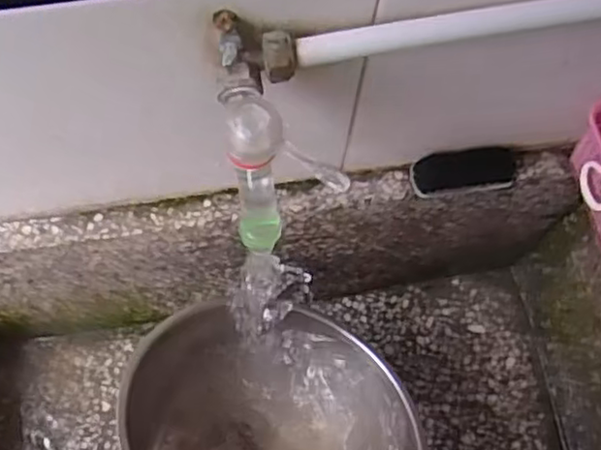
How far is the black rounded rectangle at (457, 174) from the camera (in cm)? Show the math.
Endpoints: (410, 177), (517, 165)
Physical span ≈ 8.6 cm
Span in the image = √((517 - 410)² + (177 - 165)²) = 108 px
Focal length ≈ 670 px
Depth = focal length × physical span / span in the image = 670 × 8.6 / 108 = 53.4 cm
